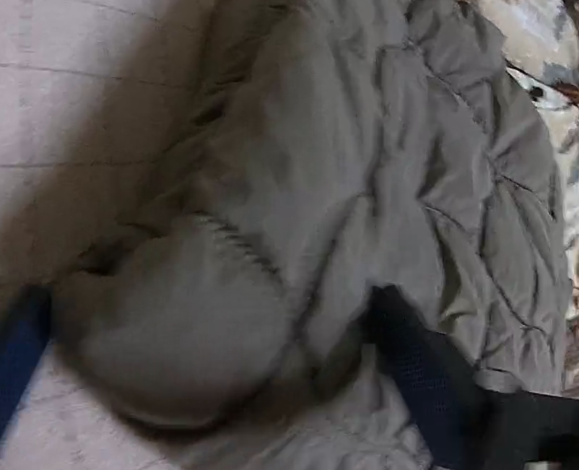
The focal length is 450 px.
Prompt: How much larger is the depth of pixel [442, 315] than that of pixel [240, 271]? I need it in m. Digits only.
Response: 0.063

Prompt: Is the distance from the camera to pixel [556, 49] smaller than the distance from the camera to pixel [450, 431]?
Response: no

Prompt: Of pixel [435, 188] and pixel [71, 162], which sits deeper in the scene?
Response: pixel [435, 188]

